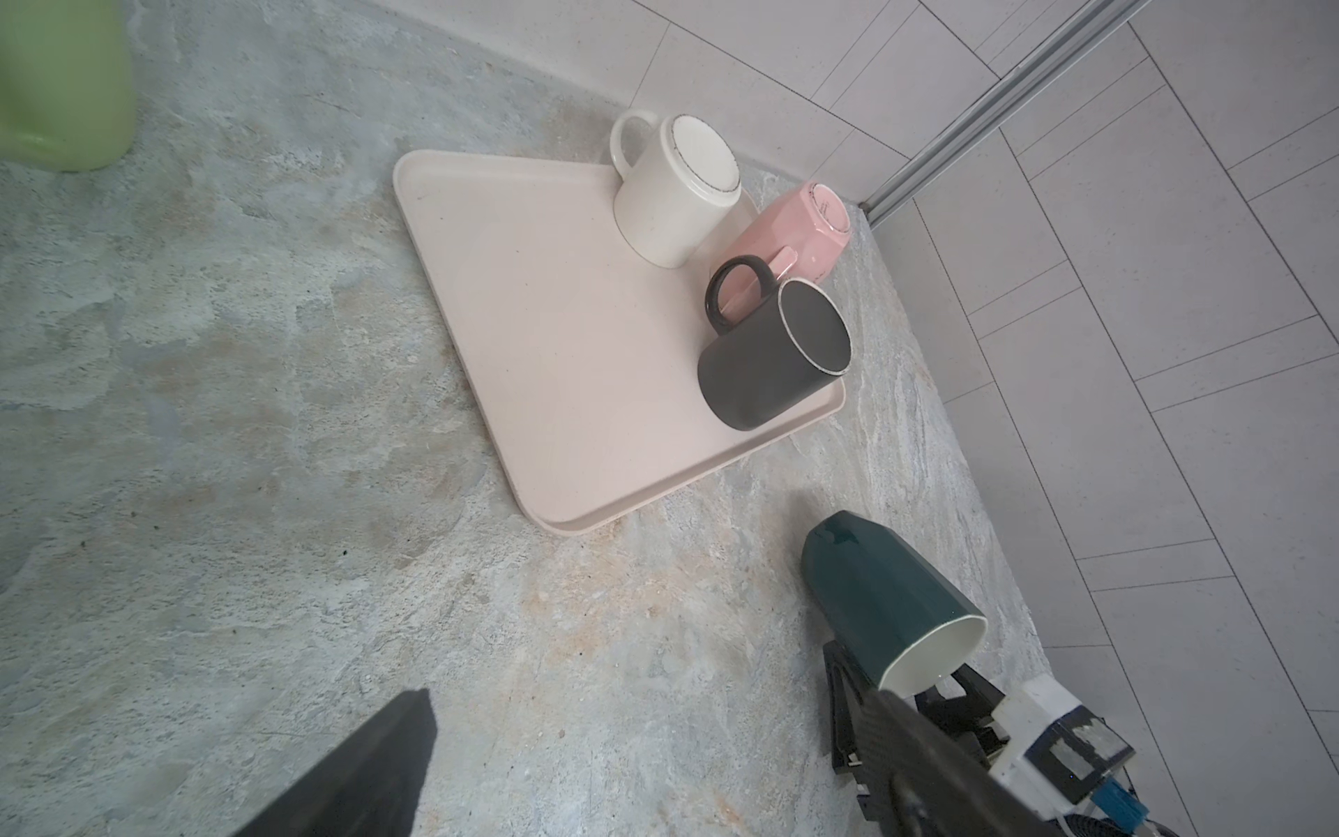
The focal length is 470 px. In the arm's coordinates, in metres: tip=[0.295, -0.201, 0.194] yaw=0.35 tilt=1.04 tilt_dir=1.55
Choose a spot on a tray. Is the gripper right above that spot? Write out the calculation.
Tray: pixel (579, 329)
Going straight down, the gripper lands at: (458, 696)
Error right in the image ≈ 0.043 m
Error up in the image ≈ 0.229 m
Image right, in the arm's axes = (cos(yaw), sin(yaw)) = (cos(0.35), sin(0.35)) = (0.939, 0.343)
Image up, in the arm's axes = (-sin(yaw), cos(yaw)) = (-0.343, 0.939)
Move = error right × image right + error up × image up = 0.043 × (0.939, 0.343) + 0.229 × (-0.343, 0.939) = (-0.038, 0.230) m
New position = tip + move = (0.295, -0.201) + (-0.038, 0.230) = (0.257, 0.029) m
Length of the move = √((-0.038)² + 0.230²) = 0.233 m
Lined up (within 0.02 m)? 0.233 ≥ 0.02, so no
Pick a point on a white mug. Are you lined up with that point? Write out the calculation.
White mug: pixel (676, 196)
Going straight down, the gripper lands at: (458, 696)
Error right in the image ≈ 0.090 m
Error up in the image ≈ 0.326 m
Image right, in the arm's axes = (cos(yaw), sin(yaw)) = (cos(0.35), sin(0.35)) = (0.939, 0.343)
Image up, in the arm's axes = (-sin(yaw), cos(yaw)) = (-0.343, 0.939)
Move = error right × image right + error up × image up = 0.090 × (0.939, 0.343) + 0.326 × (-0.343, 0.939) = (-0.027, 0.337) m
New position = tip + move = (0.295, -0.201) + (-0.027, 0.337) = (0.268, 0.136) m
Length of the move = √((-0.027)² + 0.337²) = 0.338 m
Lined up (within 0.02 m)? 0.338 ≥ 0.02, so no
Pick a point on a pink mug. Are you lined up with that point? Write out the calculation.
Pink mug: pixel (797, 236)
Going straight down, the gripper lands at: (458, 696)
Error right in the image ≈ 0.188 m
Error up in the image ≈ 0.311 m
Image right, in the arm's axes = (cos(yaw), sin(yaw)) = (cos(0.35), sin(0.35)) = (0.939, 0.343)
Image up, in the arm's axes = (-sin(yaw), cos(yaw)) = (-0.343, 0.939)
Move = error right × image right + error up × image up = 0.188 × (0.939, 0.343) + 0.311 × (-0.343, 0.939) = (0.070, 0.357) m
New position = tip + move = (0.295, -0.201) + (0.070, 0.357) = (0.365, 0.156) m
Length of the move = √(0.070² + 0.357²) = 0.364 m
Lined up (within 0.02 m)? 0.364 ≥ 0.02, so no
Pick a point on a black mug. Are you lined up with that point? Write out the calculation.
Black mug: pixel (778, 356)
Going straight down, the gripper lands at: (458, 696)
Error right in the image ≈ 0.167 m
Error up in the image ≈ 0.203 m
Image right, in the arm's axes = (cos(yaw), sin(yaw)) = (cos(0.35), sin(0.35)) = (0.939, 0.343)
Image up, in the arm's axes = (-sin(yaw), cos(yaw)) = (-0.343, 0.939)
Move = error right × image right + error up × image up = 0.167 × (0.939, 0.343) + 0.203 × (-0.343, 0.939) = (0.087, 0.248) m
New position = tip + move = (0.295, -0.201) + (0.087, 0.248) = (0.382, 0.047) m
Length of the move = √(0.087² + 0.248²) = 0.263 m
Lined up (within 0.02 m)? 0.263 ≥ 0.02, so no
